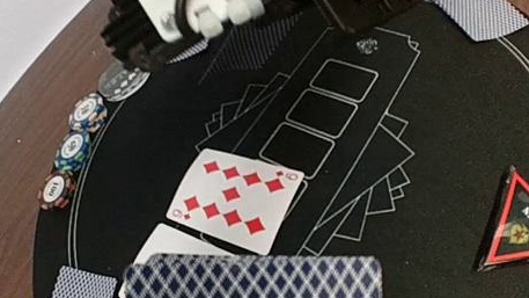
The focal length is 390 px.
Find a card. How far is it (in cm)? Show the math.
Position in the image: (232, 197)
Edge pixels: (218, 238), (249, 158)
Span in the image = sqrt((249 - 218)^2 + (238 - 158)^2) = 86 px
Real span ≈ 6.1 cm
Depth = focal length * real span / span in the image = 390 * 6.1 / 86 = 27.7 cm
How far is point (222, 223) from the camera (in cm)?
25.8
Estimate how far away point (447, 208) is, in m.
0.213
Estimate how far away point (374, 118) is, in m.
0.260
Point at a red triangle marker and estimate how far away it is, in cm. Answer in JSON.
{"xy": [528, 229], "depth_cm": 18.0}
